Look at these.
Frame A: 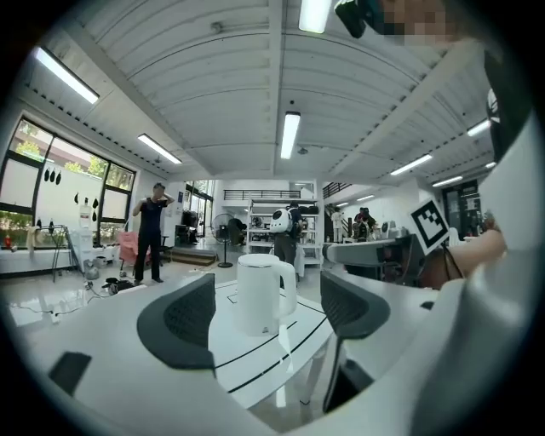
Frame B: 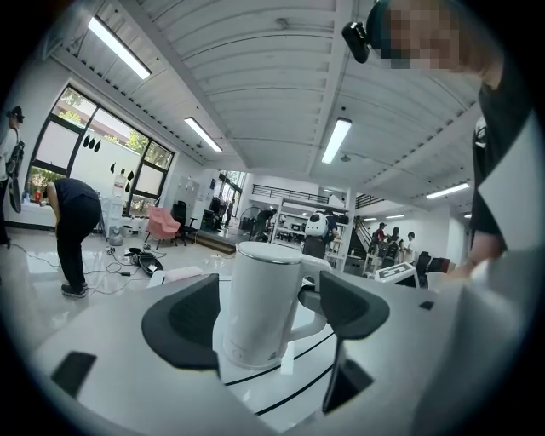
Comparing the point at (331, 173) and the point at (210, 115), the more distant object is the point at (331, 173).
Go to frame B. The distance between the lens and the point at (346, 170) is 311 cm.
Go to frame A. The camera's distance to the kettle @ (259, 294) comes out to 32 cm.
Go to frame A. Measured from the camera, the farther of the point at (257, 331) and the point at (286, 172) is the point at (286, 172).
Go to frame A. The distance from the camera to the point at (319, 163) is 336 cm.
